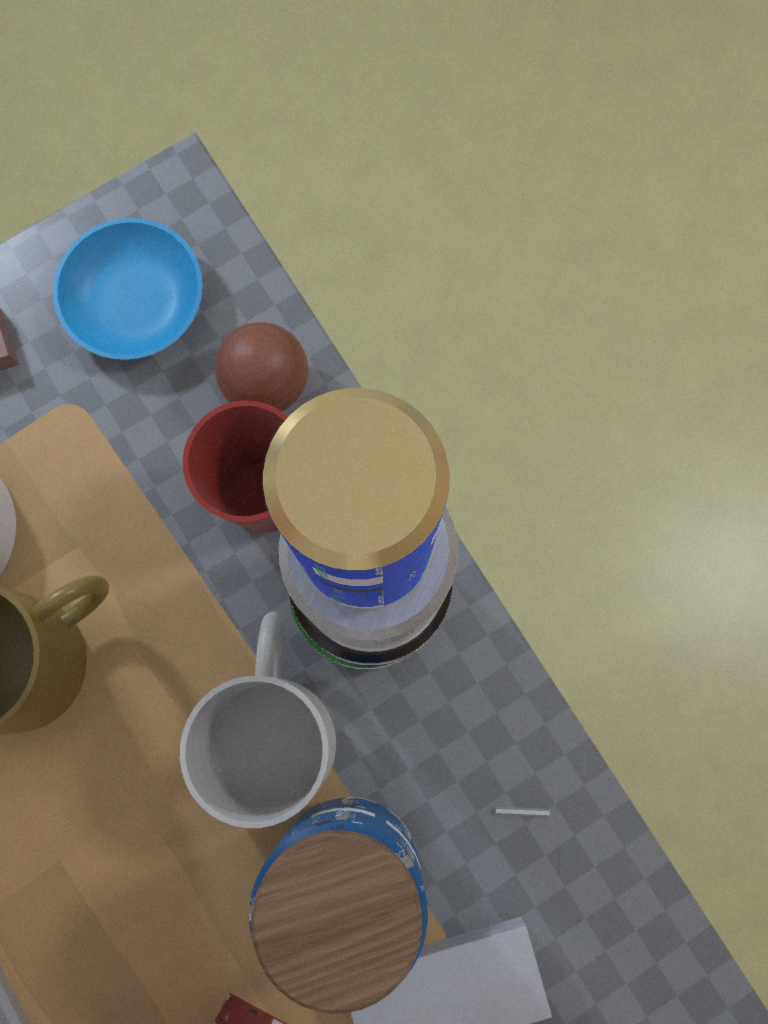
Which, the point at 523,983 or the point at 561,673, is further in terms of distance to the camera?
the point at 561,673

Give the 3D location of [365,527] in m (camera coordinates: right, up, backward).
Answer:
(-0.005, -0.004, -0.286)

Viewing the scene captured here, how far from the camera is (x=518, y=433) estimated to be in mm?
1460

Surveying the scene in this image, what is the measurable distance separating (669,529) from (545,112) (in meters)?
0.653

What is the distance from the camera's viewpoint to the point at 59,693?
586 mm

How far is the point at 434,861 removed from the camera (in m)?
0.604

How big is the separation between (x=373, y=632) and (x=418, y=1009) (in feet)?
0.893

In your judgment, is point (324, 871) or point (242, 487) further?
point (242, 487)

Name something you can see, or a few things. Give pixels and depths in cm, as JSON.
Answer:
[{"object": "block", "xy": [468, 982], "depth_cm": 56.9}, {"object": "mug", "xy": [258, 742], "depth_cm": 61.3}]

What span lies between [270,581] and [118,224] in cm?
24.7

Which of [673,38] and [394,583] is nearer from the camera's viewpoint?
[394,583]

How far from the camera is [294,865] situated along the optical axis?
46.3 cm

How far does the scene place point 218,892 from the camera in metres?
0.602

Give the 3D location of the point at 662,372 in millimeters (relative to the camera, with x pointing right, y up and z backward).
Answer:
(399, 200, -1475)

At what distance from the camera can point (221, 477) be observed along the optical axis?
2.010ft

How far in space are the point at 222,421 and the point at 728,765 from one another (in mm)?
1055

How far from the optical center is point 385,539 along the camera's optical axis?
285 mm

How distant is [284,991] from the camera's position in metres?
0.454
